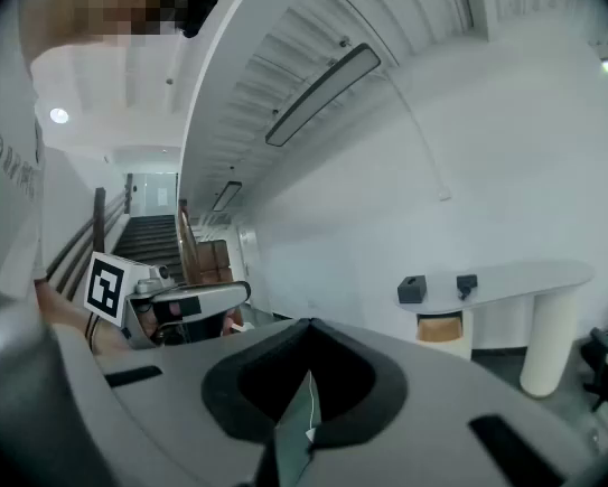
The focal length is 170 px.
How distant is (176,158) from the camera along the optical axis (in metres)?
2.80

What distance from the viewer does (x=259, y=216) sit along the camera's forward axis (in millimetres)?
3068

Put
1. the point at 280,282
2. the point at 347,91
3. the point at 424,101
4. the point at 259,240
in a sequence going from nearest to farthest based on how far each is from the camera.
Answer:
1. the point at 424,101
2. the point at 347,91
3. the point at 280,282
4. the point at 259,240

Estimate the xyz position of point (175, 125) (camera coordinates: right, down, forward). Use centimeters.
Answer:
(-221.1, -198.3, 212.2)

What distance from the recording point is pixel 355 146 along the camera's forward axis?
4.777ft

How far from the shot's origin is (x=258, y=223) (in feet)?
10.31

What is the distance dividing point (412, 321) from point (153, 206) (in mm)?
4865

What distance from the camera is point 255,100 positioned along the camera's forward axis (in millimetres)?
1270

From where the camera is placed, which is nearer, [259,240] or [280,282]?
[280,282]

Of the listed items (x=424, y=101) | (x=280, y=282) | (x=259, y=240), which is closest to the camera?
(x=424, y=101)

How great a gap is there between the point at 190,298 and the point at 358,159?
167.8 centimetres

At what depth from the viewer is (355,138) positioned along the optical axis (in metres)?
1.44

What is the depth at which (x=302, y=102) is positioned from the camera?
3.402 feet

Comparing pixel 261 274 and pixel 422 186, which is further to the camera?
pixel 261 274

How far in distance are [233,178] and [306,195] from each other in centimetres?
148.8

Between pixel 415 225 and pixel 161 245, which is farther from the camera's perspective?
pixel 161 245

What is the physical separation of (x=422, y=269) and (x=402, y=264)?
6.66 inches

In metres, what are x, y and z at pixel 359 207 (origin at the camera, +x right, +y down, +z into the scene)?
(0.526, -0.337, 1.523)

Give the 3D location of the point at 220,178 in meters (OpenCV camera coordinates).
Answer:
(-1.410, -1.080, 2.569)

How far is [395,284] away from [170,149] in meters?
4.16

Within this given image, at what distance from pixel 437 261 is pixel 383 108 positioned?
1.39m

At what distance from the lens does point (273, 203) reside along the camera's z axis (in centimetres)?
264.1

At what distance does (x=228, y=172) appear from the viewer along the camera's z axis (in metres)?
2.49
